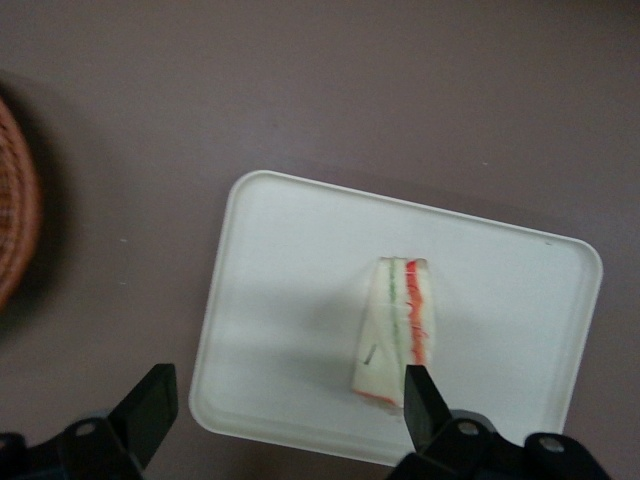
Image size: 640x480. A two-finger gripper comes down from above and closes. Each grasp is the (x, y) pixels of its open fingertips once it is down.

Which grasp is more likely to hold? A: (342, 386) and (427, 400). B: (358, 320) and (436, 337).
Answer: B

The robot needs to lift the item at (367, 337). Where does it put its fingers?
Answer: [[354, 322], [439, 338]]

